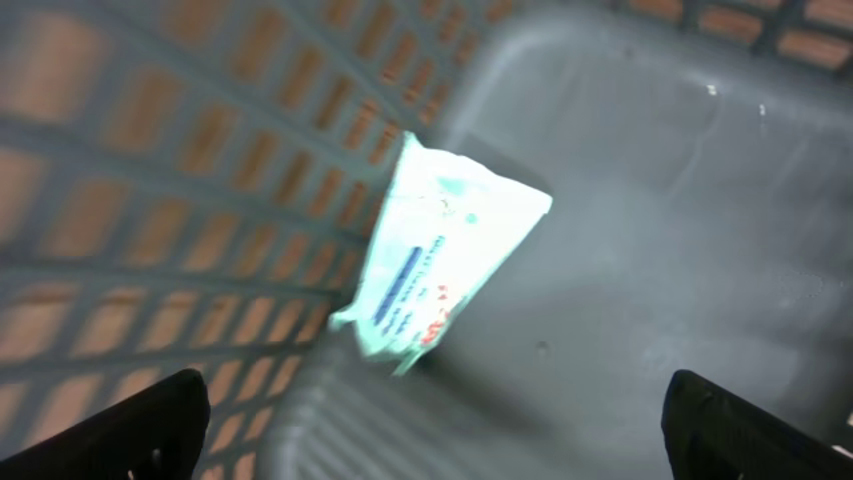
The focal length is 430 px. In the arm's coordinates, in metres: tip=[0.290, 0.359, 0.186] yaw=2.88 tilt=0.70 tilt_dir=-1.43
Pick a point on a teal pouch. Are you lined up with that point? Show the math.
Teal pouch: pixel (460, 215)
Going straight down, the gripper lands at: (514, 350)
Error right in the picture ≈ -0.022 m
Error up in the picture ≈ 0.072 m
Picture right, in the arm's axes = (cos(yaw), sin(yaw)) = (cos(2.88), sin(2.88)) = (-0.966, 0.259)
Picture up, in the arm's axes = (-sin(yaw), cos(yaw)) = (-0.259, -0.966)
Move = error right * picture right + error up * picture up = -0.022 * (-0.966, 0.259) + 0.072 * (-0.259, -0.966) = (0.003, -0.075) m
Target = tip + move = (0.290, 0.359) + (0.003, -0.075) = (0.293, 0.284) m
Length of the move = sqrt(0.003^2 + (-0.075)^2) = 0.075 m
Lined up (within 0.02 m)? 0.075 >= 0.02, so no
